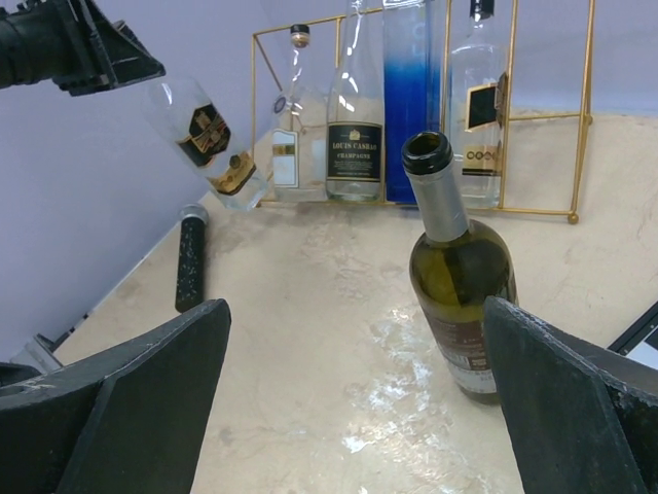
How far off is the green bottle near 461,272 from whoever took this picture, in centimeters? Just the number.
29.5
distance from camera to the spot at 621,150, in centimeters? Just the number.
56.0
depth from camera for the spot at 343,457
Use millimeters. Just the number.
449
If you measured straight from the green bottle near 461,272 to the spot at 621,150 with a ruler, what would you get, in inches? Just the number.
16.6
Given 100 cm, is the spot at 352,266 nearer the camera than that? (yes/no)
Yes
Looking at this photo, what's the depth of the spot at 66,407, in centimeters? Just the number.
7.4
